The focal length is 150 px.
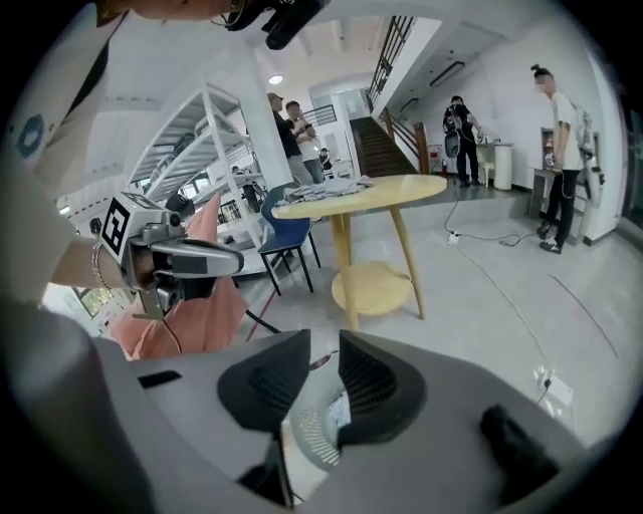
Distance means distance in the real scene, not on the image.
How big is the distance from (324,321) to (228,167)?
1.331m

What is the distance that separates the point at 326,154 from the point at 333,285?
581.9 centimetres

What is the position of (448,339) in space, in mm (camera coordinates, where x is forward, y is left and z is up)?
(599, -634, -430)

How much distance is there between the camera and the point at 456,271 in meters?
0.954

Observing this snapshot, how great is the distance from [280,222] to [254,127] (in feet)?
3.320

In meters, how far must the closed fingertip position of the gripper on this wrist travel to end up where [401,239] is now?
0.566

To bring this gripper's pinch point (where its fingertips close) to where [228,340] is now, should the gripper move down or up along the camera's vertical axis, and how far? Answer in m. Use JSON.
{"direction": "down", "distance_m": 0.304}

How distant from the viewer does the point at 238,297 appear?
696mm

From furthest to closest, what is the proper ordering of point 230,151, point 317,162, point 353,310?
1. point 317,162
2. point 230,151
3. point 353,310

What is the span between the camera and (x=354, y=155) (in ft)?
9.199

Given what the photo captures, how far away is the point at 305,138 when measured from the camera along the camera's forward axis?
71.21 inches

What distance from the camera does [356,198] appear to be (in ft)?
0.968

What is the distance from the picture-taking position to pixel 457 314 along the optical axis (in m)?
0.687

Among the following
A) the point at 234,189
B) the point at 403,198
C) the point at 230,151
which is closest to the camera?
the point at 403,198

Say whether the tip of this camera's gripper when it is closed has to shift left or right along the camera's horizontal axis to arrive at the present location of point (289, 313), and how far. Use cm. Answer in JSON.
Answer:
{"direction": "left", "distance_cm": 25.5}

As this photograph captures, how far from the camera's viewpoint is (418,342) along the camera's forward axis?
645 mm

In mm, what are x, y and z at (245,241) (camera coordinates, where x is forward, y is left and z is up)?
(2135, 1216, 235)

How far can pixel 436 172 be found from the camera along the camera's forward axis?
12.643 feet

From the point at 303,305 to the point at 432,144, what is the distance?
17.944ft

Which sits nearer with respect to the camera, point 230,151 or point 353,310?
point 353,310

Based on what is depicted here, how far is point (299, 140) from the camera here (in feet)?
5.957

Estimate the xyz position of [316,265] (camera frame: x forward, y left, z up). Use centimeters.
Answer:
(156.8, 9.3, -9.0)

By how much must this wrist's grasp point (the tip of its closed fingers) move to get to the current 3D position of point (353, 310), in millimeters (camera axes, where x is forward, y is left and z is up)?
(450, -111, -153)

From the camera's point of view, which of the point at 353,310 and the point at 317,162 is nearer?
the point at 353,310

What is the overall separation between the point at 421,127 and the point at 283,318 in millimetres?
4021

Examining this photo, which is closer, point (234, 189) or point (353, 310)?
point (353, 310)

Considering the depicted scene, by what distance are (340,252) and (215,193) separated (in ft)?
4.776
